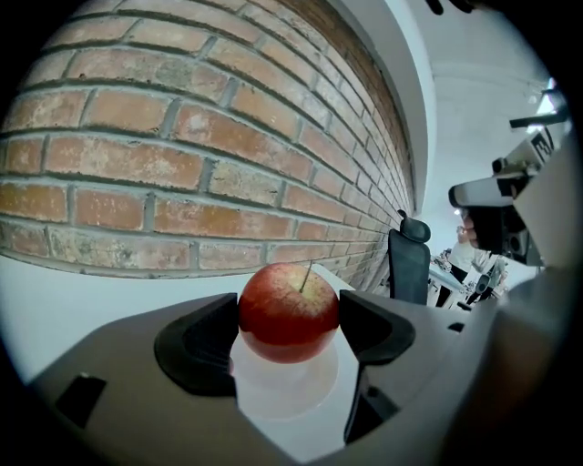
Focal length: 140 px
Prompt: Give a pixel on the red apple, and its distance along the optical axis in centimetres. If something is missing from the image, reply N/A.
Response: [289, 312], 6.6 cm

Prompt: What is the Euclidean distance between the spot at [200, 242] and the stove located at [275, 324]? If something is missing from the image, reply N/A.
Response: N/A

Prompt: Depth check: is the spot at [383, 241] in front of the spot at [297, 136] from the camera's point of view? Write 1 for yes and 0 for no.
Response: 0

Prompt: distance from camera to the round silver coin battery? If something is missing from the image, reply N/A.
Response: N/A

